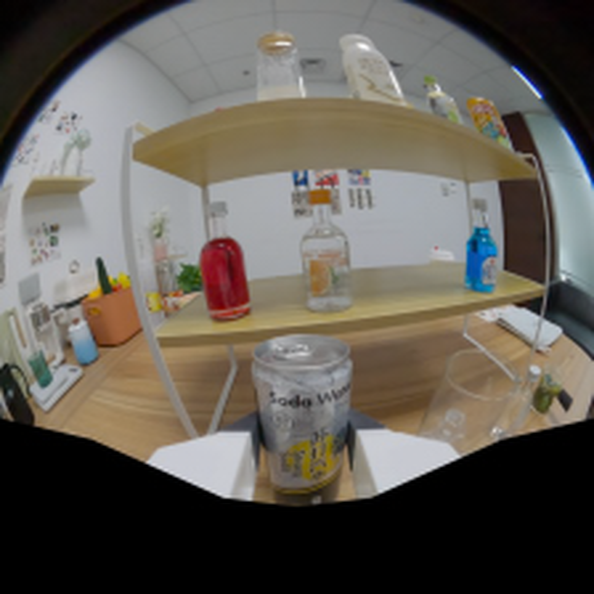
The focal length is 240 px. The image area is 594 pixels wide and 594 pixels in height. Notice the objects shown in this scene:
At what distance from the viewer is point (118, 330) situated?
49.5cm

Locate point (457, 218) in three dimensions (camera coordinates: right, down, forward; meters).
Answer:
(1.684, -0.841, 1.893)

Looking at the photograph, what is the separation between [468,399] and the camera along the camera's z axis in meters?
0.10

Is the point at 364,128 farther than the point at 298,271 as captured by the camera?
No

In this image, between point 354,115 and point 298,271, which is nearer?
point 354,115

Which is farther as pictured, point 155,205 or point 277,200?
point 277,200

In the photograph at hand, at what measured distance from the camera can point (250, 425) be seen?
9.9cm

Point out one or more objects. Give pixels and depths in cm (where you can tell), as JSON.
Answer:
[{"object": "soda can", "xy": [303, 415], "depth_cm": 8.8}, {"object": "shelf", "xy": [399, 295], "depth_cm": 20.7}, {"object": "clear glass", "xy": [473, 393]}, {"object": "clear bottle", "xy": [324, 255]}, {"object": "red bottle", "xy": [224, 274], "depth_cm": 17.6}, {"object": "blue bottle", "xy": [481, 255], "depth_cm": 17.4}]

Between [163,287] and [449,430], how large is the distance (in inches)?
26.96

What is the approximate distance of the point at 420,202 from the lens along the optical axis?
1.85 metres

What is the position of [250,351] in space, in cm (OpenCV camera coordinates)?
(-9.5, 10.8, 45.8)

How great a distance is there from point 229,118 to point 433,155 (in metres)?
0.23

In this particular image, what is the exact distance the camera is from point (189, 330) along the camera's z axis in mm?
176

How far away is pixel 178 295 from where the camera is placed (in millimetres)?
593

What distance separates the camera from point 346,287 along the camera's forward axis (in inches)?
7.13

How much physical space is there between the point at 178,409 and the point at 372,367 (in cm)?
29.8

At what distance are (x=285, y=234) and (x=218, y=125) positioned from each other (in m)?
1.84

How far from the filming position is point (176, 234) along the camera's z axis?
62.65 inches
